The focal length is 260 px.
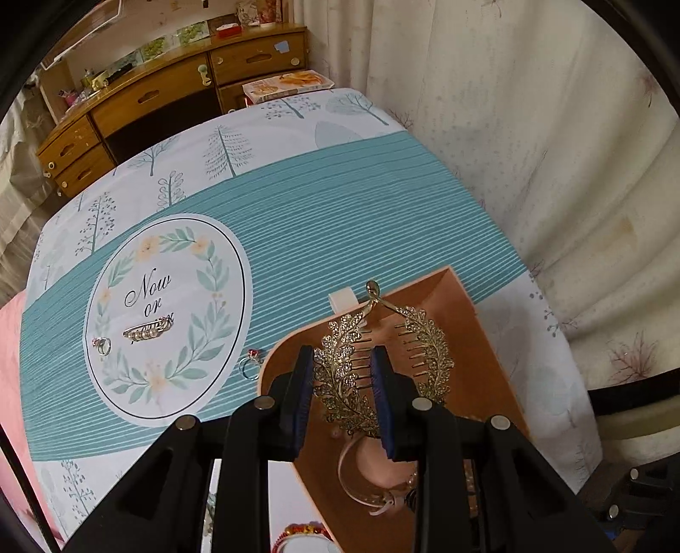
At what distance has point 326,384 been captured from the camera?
123 mm

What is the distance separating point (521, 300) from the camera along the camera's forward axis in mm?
197

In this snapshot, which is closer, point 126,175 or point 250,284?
point 250,284

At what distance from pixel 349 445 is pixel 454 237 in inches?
7.71

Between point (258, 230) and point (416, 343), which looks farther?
point (258, 230)

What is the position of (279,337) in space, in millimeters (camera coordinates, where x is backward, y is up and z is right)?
(-181, -35, -42)

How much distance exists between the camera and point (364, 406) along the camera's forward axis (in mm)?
122

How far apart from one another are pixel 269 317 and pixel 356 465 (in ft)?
0.398

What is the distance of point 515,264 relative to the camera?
213 millimetres

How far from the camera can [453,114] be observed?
29.7 centimetres

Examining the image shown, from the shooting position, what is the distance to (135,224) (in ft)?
0.747

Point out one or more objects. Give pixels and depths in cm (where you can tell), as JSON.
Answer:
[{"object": "gold clip", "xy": [148, 331], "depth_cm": 17.7}, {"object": "pink bangle", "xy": [355, 476]}, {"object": "red bracelet", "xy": [301, 531]}, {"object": "gold leaf hair comb", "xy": [340, 374], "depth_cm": 12.3}, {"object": "orange tray", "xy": [480, 366], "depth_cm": 14.4}, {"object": "curtain", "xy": [531, 127], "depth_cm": 21.6}]

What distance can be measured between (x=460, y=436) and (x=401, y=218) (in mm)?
202

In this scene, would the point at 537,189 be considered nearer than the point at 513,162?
Yes

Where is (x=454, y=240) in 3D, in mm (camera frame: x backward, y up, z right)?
(-222, 44, 107)

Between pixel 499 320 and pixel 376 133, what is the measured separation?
0.872 feet

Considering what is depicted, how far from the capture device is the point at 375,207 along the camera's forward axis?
235 millimetres

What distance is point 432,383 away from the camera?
0.120 m
